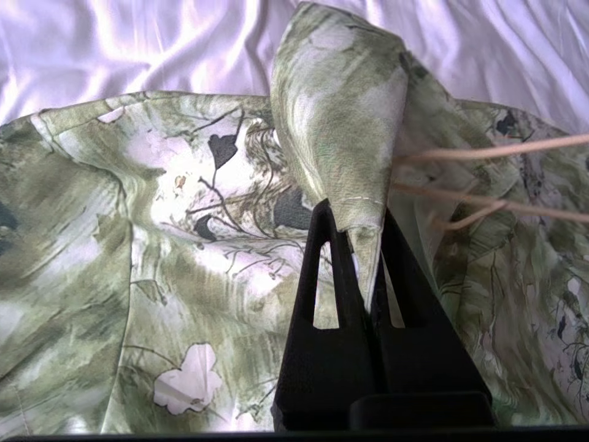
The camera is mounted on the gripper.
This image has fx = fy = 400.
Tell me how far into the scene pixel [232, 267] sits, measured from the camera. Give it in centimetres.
28.5 centimetres

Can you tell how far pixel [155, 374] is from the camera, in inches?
10.4 inches

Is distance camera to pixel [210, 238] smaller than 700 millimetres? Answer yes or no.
Yes

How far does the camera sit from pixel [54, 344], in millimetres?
245 millimetres

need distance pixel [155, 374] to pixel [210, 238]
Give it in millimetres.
97 millimetres

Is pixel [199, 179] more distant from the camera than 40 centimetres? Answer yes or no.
No

